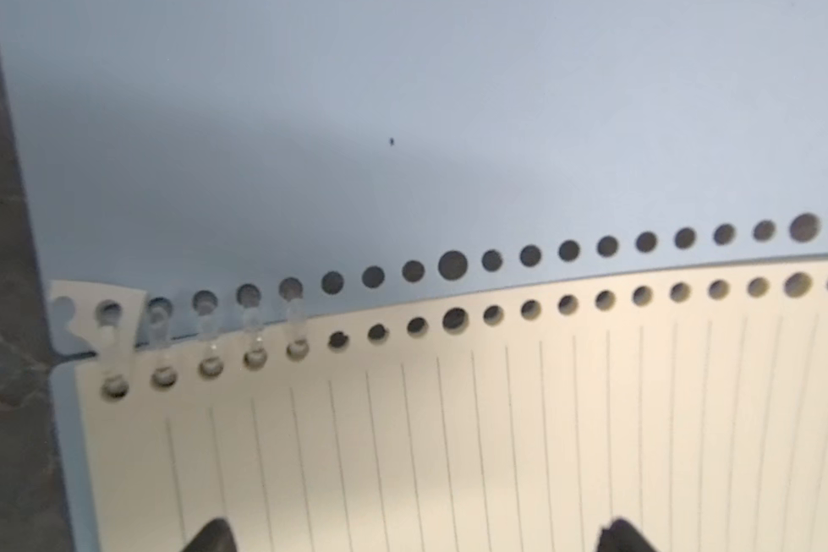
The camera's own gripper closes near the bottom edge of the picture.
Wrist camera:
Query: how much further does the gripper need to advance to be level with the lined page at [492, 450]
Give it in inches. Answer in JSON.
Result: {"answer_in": 1.6}
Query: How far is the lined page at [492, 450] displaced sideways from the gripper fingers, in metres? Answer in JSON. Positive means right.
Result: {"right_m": 0.018}
